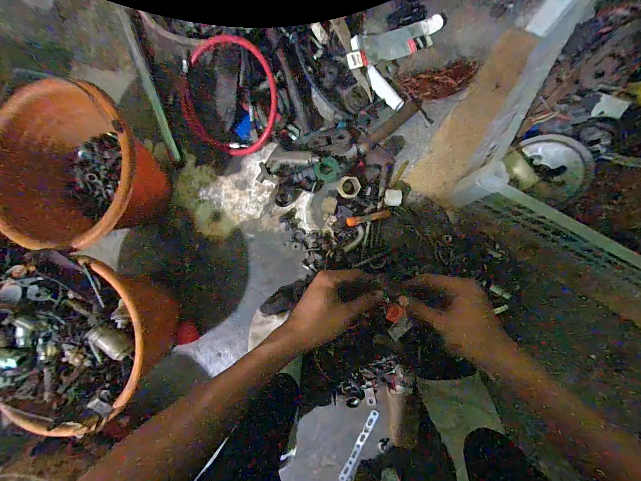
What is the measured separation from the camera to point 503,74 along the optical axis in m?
0.45

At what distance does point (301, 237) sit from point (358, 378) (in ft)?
0.86

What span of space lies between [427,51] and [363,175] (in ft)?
0.81

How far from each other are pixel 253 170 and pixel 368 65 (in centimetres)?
27.4

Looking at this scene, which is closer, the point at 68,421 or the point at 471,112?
the point at 68,421

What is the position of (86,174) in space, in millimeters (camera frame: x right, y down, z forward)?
(-395, -111, 458)

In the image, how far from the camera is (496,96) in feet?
1.49

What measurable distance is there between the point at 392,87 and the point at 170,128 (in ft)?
1.36

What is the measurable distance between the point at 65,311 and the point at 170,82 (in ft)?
1.38

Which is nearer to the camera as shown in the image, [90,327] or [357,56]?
[90,327]

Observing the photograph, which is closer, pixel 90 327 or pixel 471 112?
pixel 90 327

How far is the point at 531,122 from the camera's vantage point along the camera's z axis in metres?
0.36

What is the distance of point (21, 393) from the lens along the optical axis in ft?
1.24

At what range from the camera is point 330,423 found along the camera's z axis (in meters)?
0.48

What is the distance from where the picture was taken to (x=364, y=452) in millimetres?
472

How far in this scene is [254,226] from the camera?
20.26 inches

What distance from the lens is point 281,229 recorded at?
19.76 inches

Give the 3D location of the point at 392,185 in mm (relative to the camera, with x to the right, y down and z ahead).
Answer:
(125, -96, 472)

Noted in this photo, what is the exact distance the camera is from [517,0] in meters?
0.43

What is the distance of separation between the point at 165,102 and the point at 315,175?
31.9 cm

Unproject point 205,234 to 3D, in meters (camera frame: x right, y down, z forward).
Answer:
(-0.223, -0.012, 0.526)
